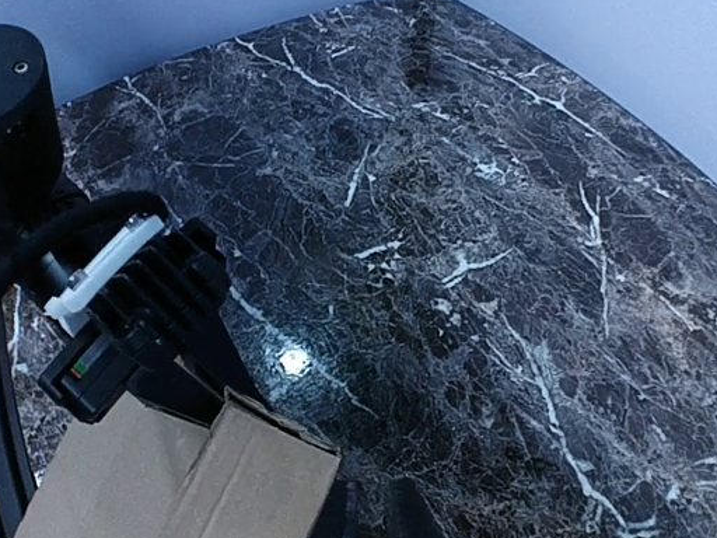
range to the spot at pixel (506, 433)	29.5 cm.
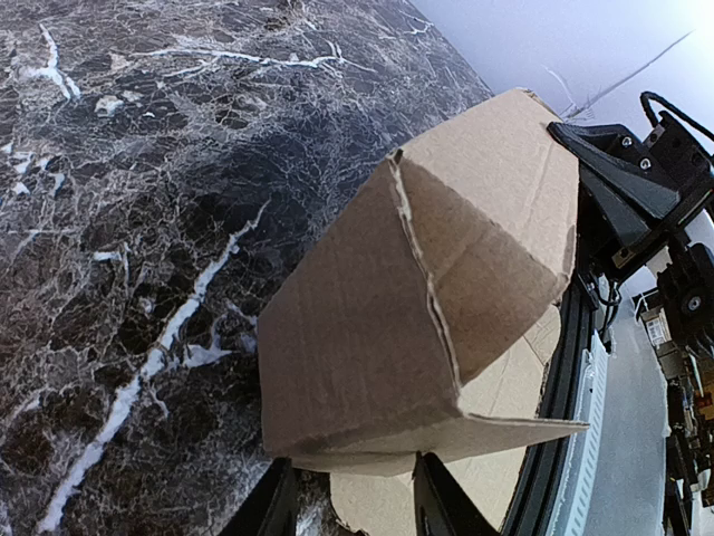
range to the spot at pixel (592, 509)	26.3 cm.
